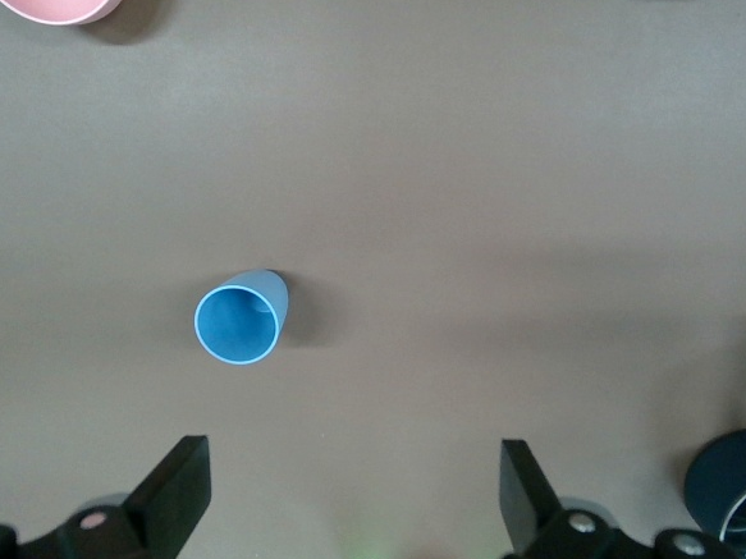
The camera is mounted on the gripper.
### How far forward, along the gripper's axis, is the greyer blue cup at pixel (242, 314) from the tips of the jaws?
379mm

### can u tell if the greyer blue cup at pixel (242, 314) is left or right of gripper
Left

